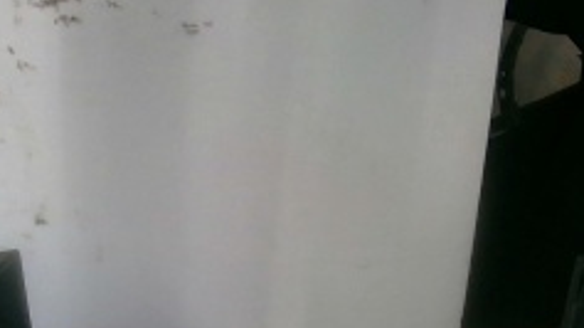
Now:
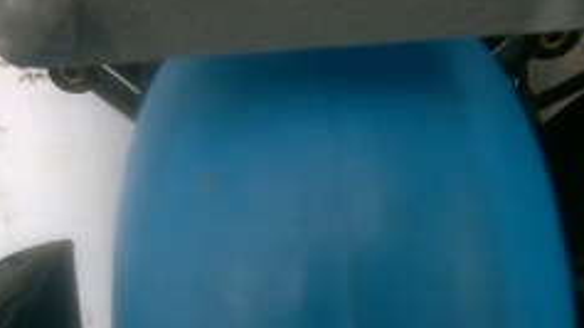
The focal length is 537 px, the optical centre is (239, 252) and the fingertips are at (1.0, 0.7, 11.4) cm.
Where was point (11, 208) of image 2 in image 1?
[34, 144]
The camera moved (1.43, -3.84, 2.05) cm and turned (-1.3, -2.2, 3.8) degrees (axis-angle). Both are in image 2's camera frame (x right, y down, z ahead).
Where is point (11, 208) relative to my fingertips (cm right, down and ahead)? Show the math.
In image 1: (34, 144)
Lens distortion: small
With the camera's turn undone = (34, 144) rotated by (1.3, 2.2, -3.8) degrees = (49, 146)
Parallax in y = 146 − 208 = -62 px
Pixels from centre = 146 − 252 = -106 px
Depth = (focal length × move down − pixels from centre × move ahead) / parallax = (537 × (-3.84) − (-106) × 2.05) / (-62) = (-2062.08 − (-217.3)) / (-62) = -1844.78 / (-62) = 29.8 cm
Right of the camera = (x − centre x) × depth / focal length = (11 − 239) × 29.8 / 537 = -12.7 cm
Down from the camera = (y − centre y) × depth / focal length = (208 − 252) × 29.8 / 537 = -2.4 cm
From the fingertips = (right, down, depth) − fingertips = (-12.7, -2.4, 29.8) − (1.0, 0.7, 11.4) = (-13.7, -3.1, 18.4) cm
Between the fingers? no
